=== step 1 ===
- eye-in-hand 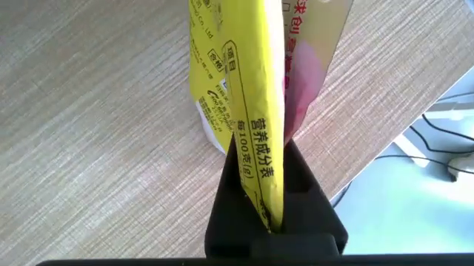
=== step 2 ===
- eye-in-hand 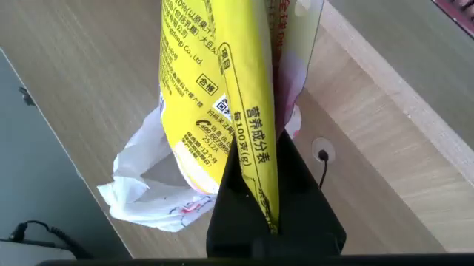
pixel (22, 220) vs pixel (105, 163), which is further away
Pixel (22, 220)
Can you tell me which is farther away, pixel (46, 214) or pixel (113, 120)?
Pixel (46, 214)
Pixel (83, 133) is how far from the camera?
357 millimetres
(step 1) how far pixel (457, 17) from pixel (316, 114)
179 millimetres
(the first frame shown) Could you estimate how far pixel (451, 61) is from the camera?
247 millimetres
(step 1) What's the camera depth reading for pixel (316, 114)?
231 millimetres
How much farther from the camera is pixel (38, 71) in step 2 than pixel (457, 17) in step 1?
128 millimetres
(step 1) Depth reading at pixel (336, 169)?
236 millimetres
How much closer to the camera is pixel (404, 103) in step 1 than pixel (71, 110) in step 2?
121 millimetres
